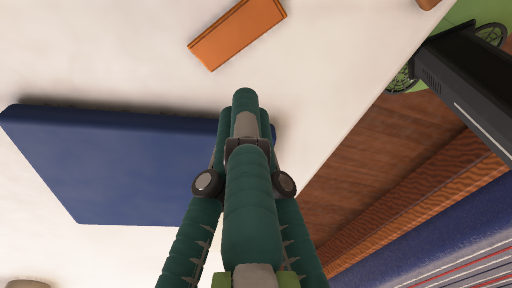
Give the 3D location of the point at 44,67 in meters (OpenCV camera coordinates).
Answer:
(-0.184, -0.067, 0.213)

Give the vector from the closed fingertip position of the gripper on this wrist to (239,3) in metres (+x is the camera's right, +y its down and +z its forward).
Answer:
(-0.006, -0.091, 0.050)

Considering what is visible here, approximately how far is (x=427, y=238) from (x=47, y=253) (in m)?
1.61

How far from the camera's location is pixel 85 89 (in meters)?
0.23

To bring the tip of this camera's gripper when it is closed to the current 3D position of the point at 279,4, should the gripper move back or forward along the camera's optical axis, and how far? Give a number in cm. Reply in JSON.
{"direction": "forward", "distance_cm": 5.1}

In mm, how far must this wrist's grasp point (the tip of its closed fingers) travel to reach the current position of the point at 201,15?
110

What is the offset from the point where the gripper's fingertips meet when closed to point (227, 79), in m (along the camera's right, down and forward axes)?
(-0.021, -0.048, 0.097)

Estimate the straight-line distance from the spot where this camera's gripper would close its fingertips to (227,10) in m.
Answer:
0.11

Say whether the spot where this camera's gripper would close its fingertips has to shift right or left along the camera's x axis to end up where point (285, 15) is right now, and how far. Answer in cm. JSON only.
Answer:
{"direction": "right", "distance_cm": 2.8}

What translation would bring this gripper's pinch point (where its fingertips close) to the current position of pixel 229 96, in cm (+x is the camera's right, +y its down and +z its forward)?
(-2.0, -3.4, 11.0)

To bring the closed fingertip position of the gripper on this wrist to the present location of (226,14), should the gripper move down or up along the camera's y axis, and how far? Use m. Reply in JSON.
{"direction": "up", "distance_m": 0.085}

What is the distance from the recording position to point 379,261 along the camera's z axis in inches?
62.51

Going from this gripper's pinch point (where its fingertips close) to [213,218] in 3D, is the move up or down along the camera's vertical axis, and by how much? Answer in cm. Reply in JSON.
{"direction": "down", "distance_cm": 4.2}

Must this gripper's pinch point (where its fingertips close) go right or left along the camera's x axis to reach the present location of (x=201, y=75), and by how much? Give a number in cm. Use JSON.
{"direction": "left", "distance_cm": 4.4}

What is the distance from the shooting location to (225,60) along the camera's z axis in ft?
0.68

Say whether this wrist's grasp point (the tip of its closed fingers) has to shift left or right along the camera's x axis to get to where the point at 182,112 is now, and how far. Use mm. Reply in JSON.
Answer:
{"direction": "left", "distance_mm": 70}

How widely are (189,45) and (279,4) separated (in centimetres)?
7.8

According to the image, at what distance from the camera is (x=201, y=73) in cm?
22.2

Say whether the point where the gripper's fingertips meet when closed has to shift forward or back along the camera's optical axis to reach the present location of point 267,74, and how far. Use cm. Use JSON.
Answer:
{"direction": "forward", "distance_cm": 9.5}
